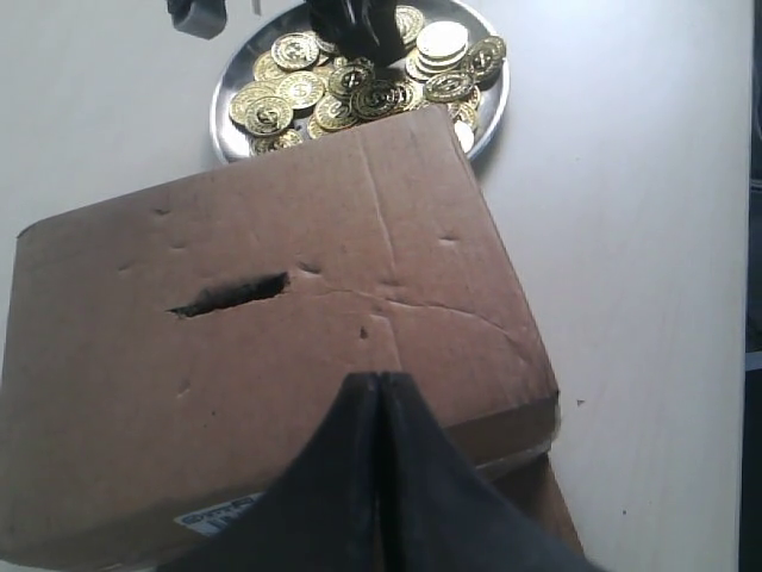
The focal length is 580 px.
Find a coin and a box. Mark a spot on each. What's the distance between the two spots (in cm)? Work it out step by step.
Coin: pixel (294, 50), depth ≈ 43.6 cm
Box: pixel (192, 318), depth ≈ 22.0 cm
Offset across the image ≈ 17.7 cm
Depth offset = 43.6 − 22.0 = 21.6 cm
Total distance = √(offset across the image² + depth offset²) = √(17.7² + 21.6²) = 27.9 cm
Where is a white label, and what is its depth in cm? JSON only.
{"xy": [210, 521], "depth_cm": 20.4}
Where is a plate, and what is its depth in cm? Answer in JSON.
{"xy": [229, 140], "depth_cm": 40.4}
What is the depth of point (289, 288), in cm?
22.0
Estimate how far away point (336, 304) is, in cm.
21.4
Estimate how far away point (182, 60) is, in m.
0.459
